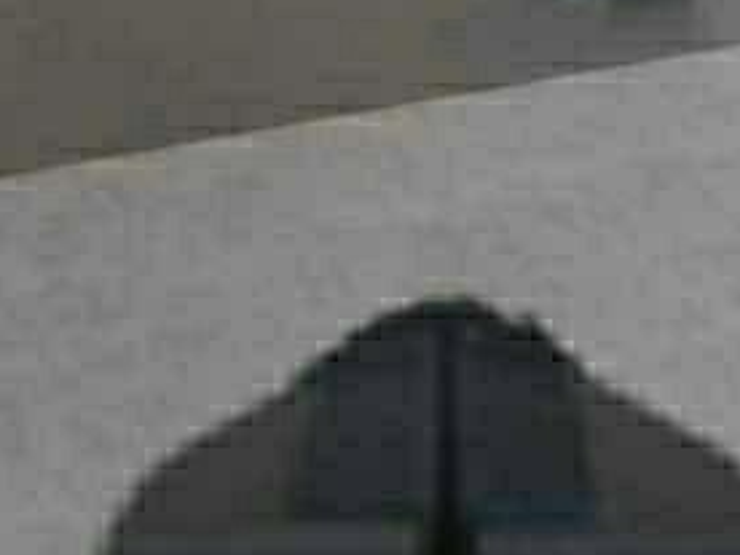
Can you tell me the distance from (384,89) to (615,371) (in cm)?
79.0

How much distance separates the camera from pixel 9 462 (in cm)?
195.8

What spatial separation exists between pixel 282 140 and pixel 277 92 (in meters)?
0.156

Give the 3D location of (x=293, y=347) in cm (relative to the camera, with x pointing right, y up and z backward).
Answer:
(-9.2, -8.3, -213.7)

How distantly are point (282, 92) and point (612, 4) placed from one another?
64.5 cm

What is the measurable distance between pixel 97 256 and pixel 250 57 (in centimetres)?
61.5

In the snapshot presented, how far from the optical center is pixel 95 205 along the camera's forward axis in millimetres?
2424

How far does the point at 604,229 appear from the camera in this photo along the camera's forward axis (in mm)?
2382

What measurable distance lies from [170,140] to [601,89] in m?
0.669

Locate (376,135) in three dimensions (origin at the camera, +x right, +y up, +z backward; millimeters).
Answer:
(10, 209, -2598)

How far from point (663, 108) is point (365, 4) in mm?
585

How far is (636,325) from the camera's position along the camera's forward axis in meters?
2.183

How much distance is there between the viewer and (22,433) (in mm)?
2004

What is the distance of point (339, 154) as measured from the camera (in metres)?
2.551

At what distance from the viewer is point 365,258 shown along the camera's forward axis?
2.315 metres

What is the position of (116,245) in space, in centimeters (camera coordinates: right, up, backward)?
(-33.0, 4.3, -233.8)

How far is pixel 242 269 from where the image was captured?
7.509 ft

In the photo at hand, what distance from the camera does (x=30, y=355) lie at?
2128 mm
